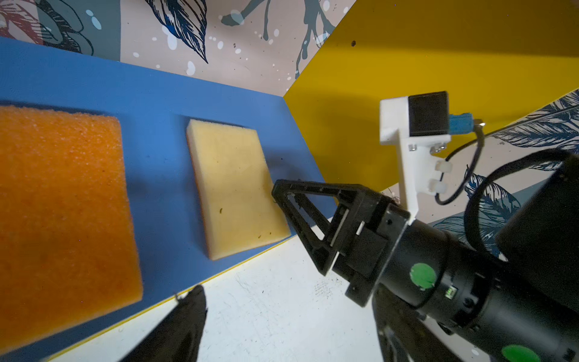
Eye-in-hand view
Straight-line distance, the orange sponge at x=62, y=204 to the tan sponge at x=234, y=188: 0.10 meters.
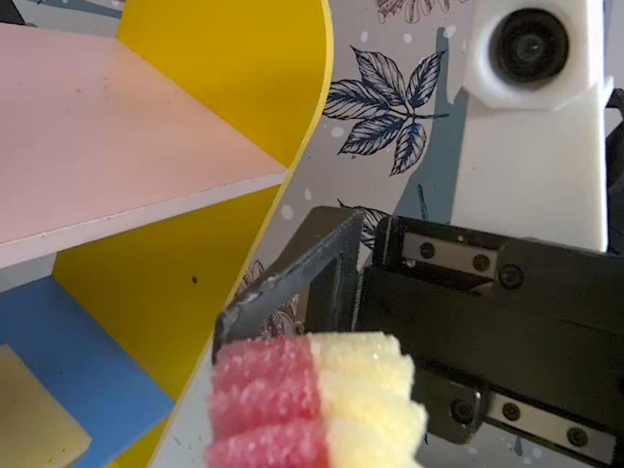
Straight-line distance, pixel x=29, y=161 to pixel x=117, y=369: 0.31 meters.
